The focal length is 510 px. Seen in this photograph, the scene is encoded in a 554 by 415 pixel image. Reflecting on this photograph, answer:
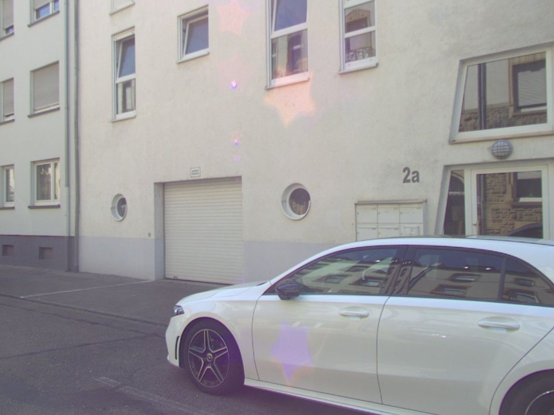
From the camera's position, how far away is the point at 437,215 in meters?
8.05

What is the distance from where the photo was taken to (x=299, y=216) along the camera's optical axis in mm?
9642

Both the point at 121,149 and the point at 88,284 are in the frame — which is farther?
the point at 121,149

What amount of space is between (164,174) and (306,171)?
12.7 feet

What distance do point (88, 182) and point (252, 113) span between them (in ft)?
19.0

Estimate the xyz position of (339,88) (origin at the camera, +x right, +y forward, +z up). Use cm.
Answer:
(108, 900, 204)

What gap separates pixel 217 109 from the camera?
1065cm

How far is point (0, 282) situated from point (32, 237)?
3.06 metres

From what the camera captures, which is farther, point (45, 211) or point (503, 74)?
point (45, 211)

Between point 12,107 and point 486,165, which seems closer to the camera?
point 486,165

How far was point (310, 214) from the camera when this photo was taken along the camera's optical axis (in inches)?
368

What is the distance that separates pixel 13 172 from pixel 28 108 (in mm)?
2323

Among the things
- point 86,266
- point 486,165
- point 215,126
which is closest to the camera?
point 486,165

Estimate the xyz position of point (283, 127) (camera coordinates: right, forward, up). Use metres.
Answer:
(0.11, 9.69, 1.50)

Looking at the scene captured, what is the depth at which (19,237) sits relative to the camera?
50.7 ft

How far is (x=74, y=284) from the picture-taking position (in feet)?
37.8

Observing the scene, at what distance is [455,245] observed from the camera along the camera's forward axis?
3.69 m

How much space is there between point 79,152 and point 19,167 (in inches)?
134

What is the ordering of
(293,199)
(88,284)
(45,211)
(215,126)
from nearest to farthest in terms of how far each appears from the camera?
(293,199) → (215,126) → (88,284) → (45,211)

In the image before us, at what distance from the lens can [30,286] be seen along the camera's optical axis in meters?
11.7

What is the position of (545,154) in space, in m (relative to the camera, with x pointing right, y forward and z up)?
(3.62, 7.22, 0.71)

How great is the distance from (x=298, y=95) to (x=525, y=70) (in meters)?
4.94

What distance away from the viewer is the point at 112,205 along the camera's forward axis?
504 inches
